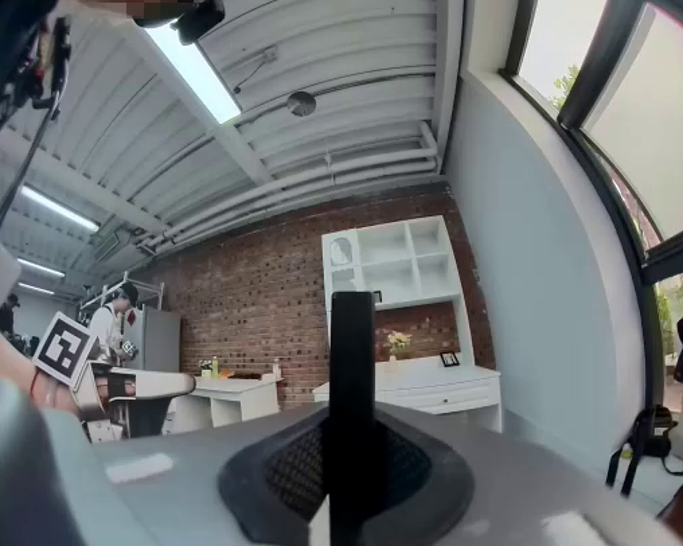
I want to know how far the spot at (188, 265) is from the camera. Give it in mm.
2466 millimeters.
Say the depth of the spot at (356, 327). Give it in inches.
3.7 inches.
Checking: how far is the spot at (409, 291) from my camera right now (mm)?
1596 millimeters.
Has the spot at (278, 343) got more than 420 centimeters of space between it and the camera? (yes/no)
No.
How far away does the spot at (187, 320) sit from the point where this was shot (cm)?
218.0 centimeters.
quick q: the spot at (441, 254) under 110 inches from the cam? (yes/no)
Yes.
